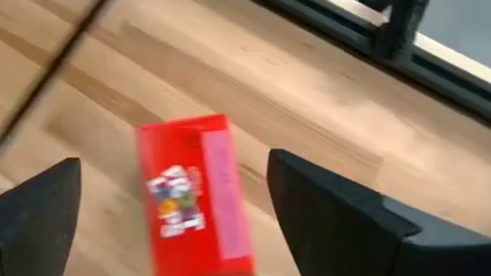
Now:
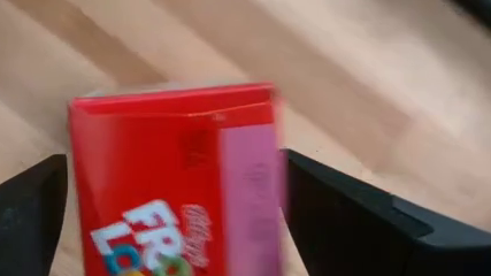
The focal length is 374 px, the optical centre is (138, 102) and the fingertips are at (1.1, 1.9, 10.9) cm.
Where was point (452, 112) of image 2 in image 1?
[413, 152]
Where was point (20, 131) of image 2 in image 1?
[101, 183]
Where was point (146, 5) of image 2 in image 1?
[179, 96]
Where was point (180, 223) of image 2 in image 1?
[188, 175]
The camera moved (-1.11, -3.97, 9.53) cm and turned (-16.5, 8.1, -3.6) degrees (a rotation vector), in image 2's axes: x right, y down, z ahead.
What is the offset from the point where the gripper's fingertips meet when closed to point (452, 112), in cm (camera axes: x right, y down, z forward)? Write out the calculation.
Same point in image 1: (413, 152)
Lens distortion: small
With the camera's turn undone = (413, 152) rotated by (16.5, -8.1, 3.6) degrees = (338, 58)
Shift in x = 338 − 452 = -114 px
Pixels from centre = 338 − 138 = 200 px
Depth = (focal length × move right − pixels from centre × move ahead) / shift = (374 × (-1.11) − 200 × 9.53) / (-114) = (-415.14 − 1906) / (-114) = -2321.14 / (-114) = 20.4 cm
Right of the camera ≈ 17.4 cm
Down from the camera ≈ 0.6 cm
From the fingertips = (right, down, depth) − fingertips = (17.4, 0.6, 20.4) − (1.1, 1.9, 10.9) = (16.3, -1.3, 9.5) cm
If I closed now, would that point be between the fingertips? no
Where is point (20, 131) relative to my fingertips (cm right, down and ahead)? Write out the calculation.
Same point in image 1: (101, 183)
Lens distortion: small
With the camera's turn undone = (101, 183) rotated by (16.5, -8.1, 3.6) degrees = (46, 70)
Shift in y = 70 − 131 = -61 px
Pixels from centre = 70 − 102 = -32 px
Depth = (focal length × move down − pixels from centre × move ahead) / shift = (374 × (-3.97) − (-32) × 9.53) / (-61) = (-1484.78 − (-304.96)) / (-61) = -1179.82 / (-61) = 19.3 cm
Right of the camera = (x − centre x) × depth / focal length = (20 − 138) × 19.3 / 374 = -6.1 cm
Down from the camera = (y − centre y) × depth / focal length = (131 − 102) × 19.3 / 374 = 1.5 cm
From the fingertips = (right, down, depth) − fingertips = (-6.1, 1.5, 19.3) − (1.1, 1.9, 10.9) = (-7.2, -0.4, 8.4) cm
If I closed now, would that point be between the fingertips? no
